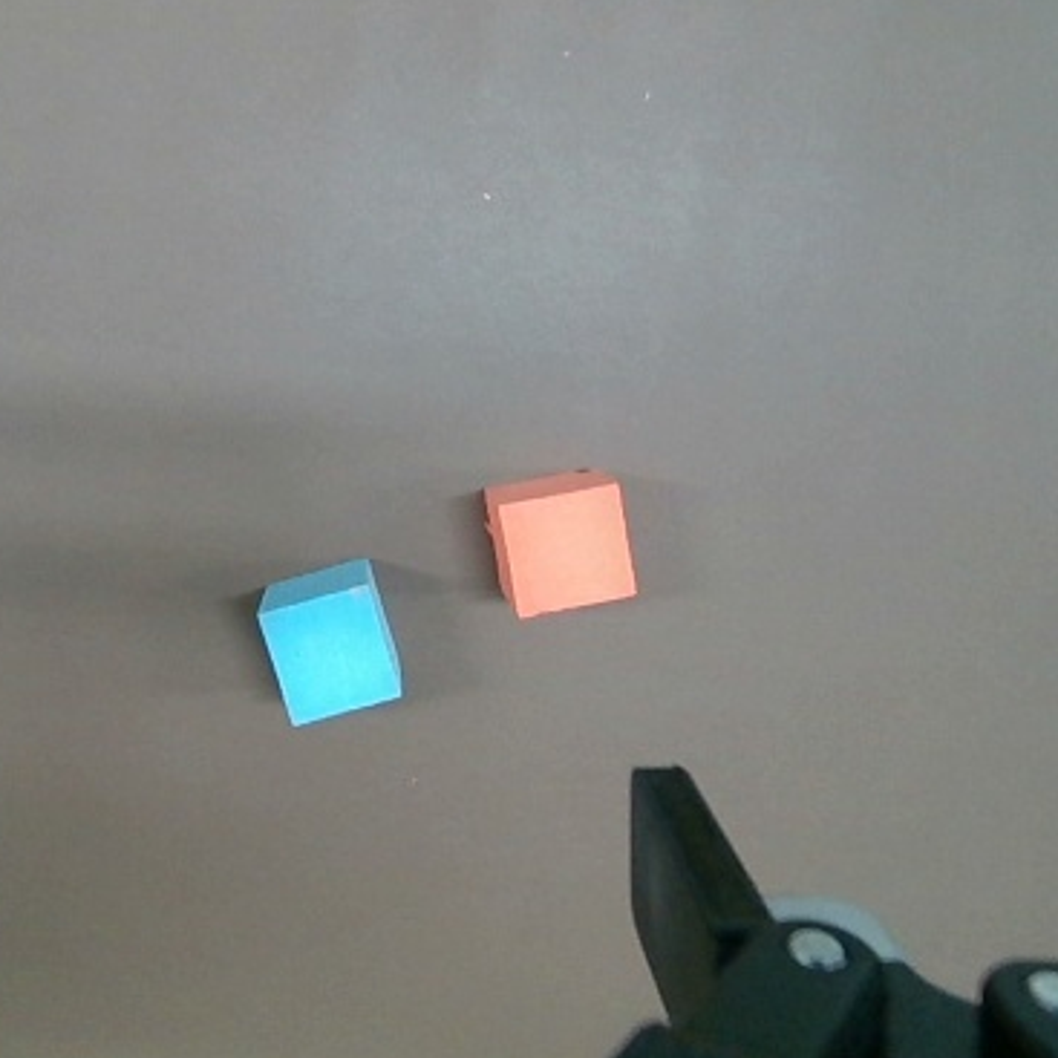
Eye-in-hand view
(1) If a scanner swept across the photo starting from its right edge, which would it reach first, the blue block near x=324, y=618 or the orange block near x=560, y=526?
Solution: the orange block
(2) Which is horizontally closer to the right edge of the image, the orange block near x=560, y=526 or the blue block near x=324, y=618?
Solution: the orange block
